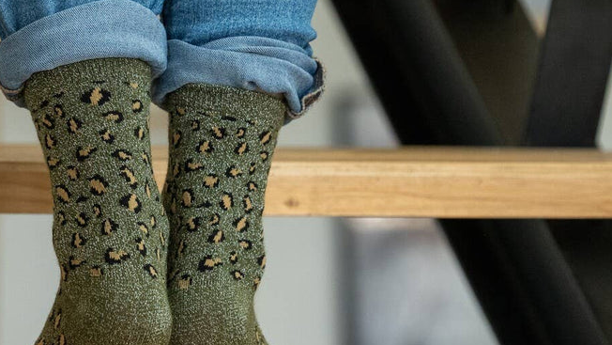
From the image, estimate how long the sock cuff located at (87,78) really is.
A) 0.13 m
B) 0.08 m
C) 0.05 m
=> B) 0.08 m
